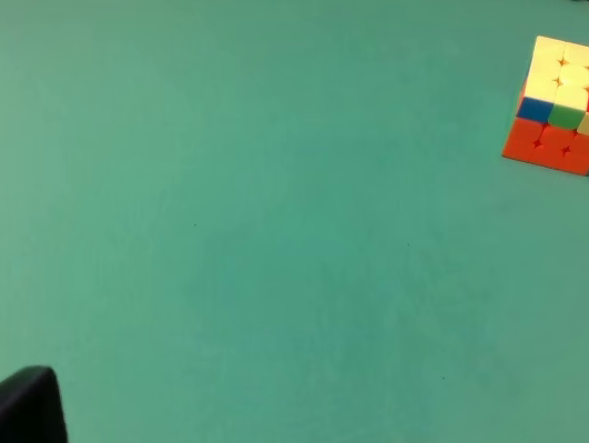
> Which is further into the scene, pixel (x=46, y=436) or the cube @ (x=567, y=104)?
the cube @ (x=567, y=104)
